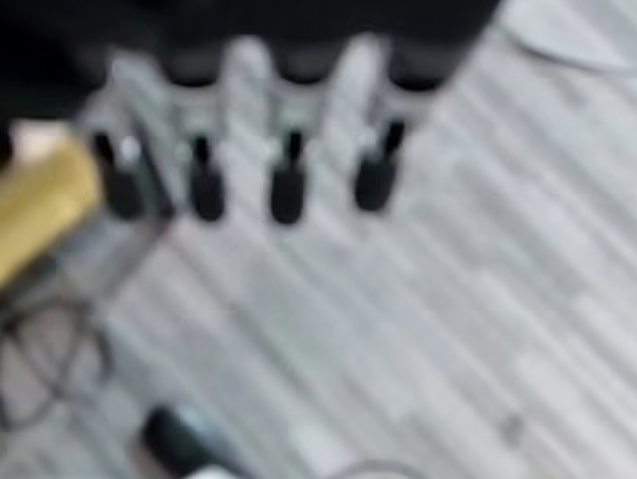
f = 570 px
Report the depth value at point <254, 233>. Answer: 28.2in
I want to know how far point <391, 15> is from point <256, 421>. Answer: 24.2in
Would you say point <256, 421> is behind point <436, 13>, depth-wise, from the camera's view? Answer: yes
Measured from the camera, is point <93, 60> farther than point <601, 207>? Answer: no
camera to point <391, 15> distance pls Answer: 3.6in
